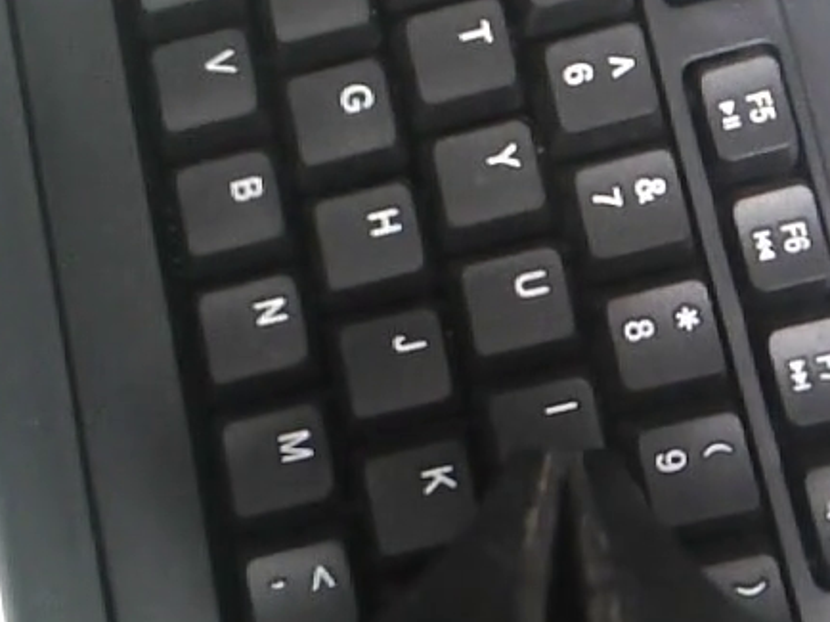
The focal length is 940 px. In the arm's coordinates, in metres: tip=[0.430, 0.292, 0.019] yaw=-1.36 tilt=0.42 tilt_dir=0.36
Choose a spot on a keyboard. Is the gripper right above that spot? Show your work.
Keyboard: pixel (358, 190)
Going straight down, the gripper lands at: (566, 551)
Offset right in the image ≈ -0.031 m
Offset up in the image ≈ 0.051 m
Image right, in the arm's axes = (cos(yaw), sin(yaw)) = (cos(-1.36), sin(-1.36)) = (0.209, -0.978)
Image up, in the arm's axes = (-sin(yaw), cos(yaw)) = (0.978, 0.209)
Move = offset right × image right + offset up × image up = -0.031 × (0.209, -0.978) + 0.051 × (0.978, 0.209) = (0.043, 0.041) m
New position = tip + move = (0.430, 0.292) + (0.043, 0.041) = (0.473, 0.333) m
Length of the move = √(0.043² + 0.041²) = 0.059 m
Lined up (within 0.02 m)? 0.059 ≥ 0.02, so no
